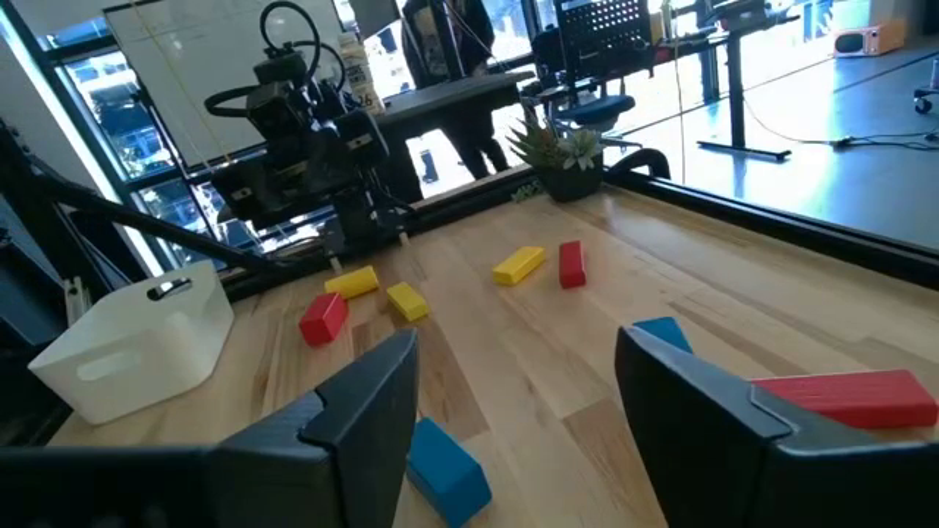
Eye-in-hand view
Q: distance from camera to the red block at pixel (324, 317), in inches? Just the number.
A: 19.6
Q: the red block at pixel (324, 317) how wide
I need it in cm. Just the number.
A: 4.1
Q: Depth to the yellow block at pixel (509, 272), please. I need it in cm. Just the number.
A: 51.1
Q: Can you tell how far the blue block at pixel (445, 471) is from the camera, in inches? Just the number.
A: 10.6
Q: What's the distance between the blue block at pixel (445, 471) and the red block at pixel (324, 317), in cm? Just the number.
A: 27.7
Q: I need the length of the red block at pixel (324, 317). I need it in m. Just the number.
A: 0.066
